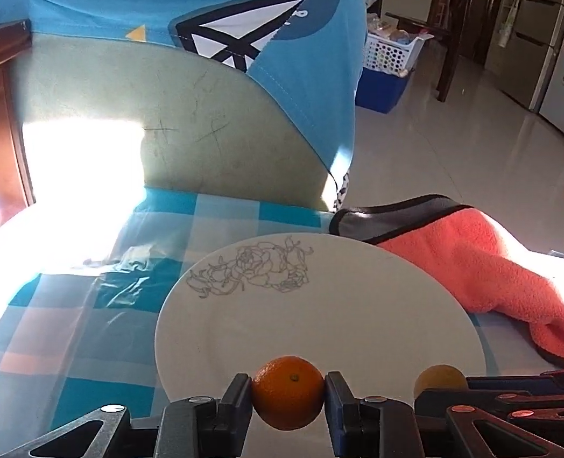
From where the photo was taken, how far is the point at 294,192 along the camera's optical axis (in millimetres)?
372

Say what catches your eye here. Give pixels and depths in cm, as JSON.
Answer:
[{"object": "bright orange tangerine", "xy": [288, 392], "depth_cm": 12.9}, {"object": "blue cover", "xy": [290, 75], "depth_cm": 30.7}, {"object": "white plate", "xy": [318, 323], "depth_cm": 25.7}, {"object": "blue-and-white checked tablecloth", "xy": [65, 345], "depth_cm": 21.8}, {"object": "coral fleece cloth", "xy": [495, 280], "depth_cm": 28.0}]

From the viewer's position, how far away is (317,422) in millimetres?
194

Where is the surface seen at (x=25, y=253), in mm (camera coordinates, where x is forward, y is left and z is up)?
(282, 211, -13)

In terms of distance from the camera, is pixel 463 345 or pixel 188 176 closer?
pixel 463 345

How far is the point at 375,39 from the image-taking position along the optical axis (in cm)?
150.1

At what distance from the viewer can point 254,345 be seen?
0.234 metres

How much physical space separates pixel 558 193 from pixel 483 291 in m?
1.553

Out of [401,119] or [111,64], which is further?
[401,119]

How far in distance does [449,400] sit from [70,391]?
0.652 feet

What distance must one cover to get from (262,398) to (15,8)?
0.375 m

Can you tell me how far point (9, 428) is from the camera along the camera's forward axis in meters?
0.165

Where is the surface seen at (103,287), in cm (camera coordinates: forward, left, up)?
(26.4, 12.7, -3.9)

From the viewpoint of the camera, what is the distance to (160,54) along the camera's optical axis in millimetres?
297

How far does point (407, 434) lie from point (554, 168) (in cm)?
210.7

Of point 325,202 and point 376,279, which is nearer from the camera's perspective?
point 376,279

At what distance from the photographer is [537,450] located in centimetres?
6.3

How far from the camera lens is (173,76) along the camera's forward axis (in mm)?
309
